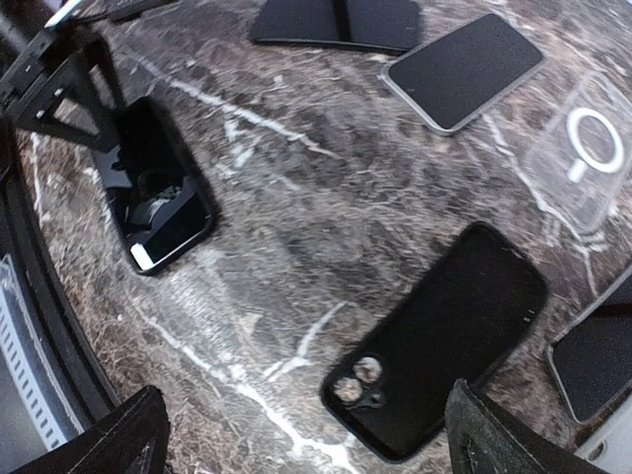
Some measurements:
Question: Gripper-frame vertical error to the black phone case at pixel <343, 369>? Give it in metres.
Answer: down by 0.068

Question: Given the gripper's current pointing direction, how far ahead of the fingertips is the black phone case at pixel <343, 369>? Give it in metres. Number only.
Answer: 0.079

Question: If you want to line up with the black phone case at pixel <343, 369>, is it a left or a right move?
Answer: right

